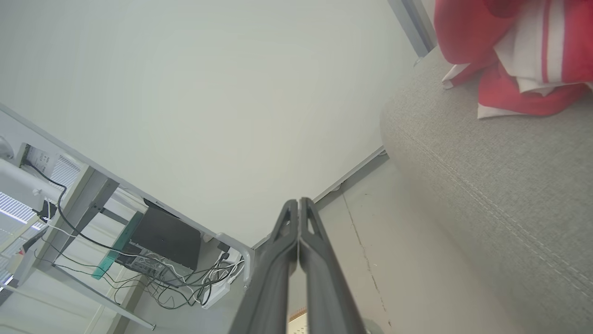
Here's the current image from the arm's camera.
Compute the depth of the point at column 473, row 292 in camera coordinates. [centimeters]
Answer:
I'd say 41.1 centimeters.
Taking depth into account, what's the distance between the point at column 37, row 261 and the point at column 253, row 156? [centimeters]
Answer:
About 107.8 centimeters apart.
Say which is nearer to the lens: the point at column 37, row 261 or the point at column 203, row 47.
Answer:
The point at column 203, row 47.
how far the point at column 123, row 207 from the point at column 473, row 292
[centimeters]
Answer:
Around 299.0 centimeters.
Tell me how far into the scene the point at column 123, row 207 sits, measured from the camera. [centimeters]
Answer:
245.4 centimeters.
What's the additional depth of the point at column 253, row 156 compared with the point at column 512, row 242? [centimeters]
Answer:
Close to 58.0 centimeters.
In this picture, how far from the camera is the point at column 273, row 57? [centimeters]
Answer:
61.1 centimeters or so.
